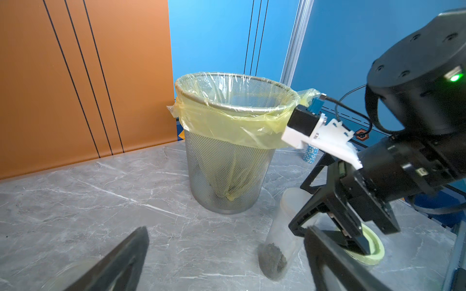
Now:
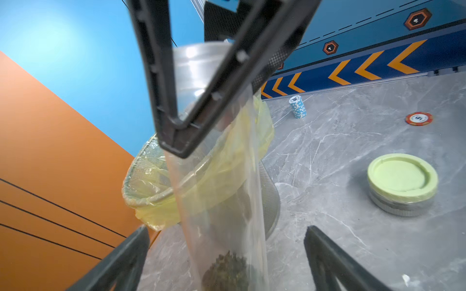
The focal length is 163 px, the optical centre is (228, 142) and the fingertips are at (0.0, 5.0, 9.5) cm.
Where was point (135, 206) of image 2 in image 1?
[188, 97]
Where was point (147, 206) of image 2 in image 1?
[200, 104]
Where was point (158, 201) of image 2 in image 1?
[214, 106]
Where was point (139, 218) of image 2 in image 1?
[178, 108]
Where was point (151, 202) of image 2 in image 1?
[207, 102]
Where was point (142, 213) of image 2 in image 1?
[187, 106]
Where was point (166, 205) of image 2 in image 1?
[216, 114]
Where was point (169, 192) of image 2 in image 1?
[226, 107]
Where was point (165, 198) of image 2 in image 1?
[220, 109]
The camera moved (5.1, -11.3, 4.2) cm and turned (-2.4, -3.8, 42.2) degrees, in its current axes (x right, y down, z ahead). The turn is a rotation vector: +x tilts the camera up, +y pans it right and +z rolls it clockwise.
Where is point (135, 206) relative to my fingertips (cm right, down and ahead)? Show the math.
Same point in image 1: (188, 97)
Lens distortion: small, but non-square pixels can throw off triangulation
Depth ≈ 23.5 cm
Right of the camera ≈ -13.4 cm
Down from the camera ≈ 8.6 cm
From the fingertips = (right, down, depth) - fingertips = (-13.4, 8.6, 23.5) - (0.0, 5.0, 9.5) = (-13.4, 3.6, 14.0) cm
Between the fingers? no
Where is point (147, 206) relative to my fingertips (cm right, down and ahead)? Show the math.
Same point in image 1: (200, 104)
Lens distortion: small
Without the rotation = (200, 104) rotated by (2.4, 3.8, -42.2) degrees = (189, 123)
Parallax in y = 123 - 206 = -83 px
Pixels from centre = 123 - 142 = -19 px
Depth = (focal length × move down - pixels from centre × move ahead) / parallax = (163 × (-11.3) - (-19) × 4.2) / (-83) = (-1841.9 - (-79.8)) / (-83) = -1762.1 / (-83) = 21.2 cm
Right of the camera ≈ -10.4 cm
Down from the camera ≈ 7.7 cm
From the fingertips = (right, down, depth) - fingertips = (-10.4, 7.7, 21.2) - (0.0, 5.0, 9.5) = (-10.4, 2.7, 11.7) cm
Between the fingers? no
